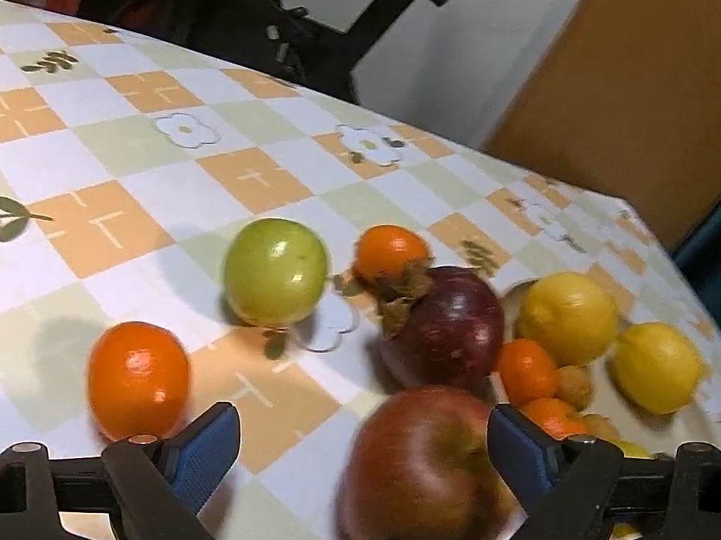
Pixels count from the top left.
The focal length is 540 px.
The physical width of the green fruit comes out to 4.3 cm.
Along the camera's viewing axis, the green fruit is 21.2 cm out.
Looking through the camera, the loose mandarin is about 15.5 cm away.
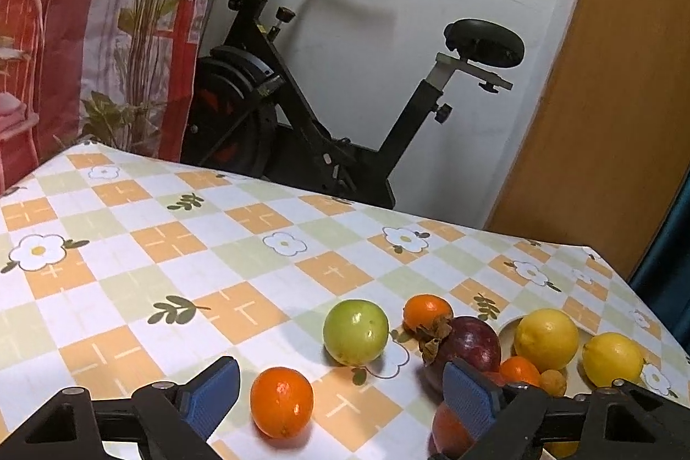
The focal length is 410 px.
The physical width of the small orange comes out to 3.6 cm.
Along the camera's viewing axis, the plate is 33.5 cm out.
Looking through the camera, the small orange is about 21.6 cm away.
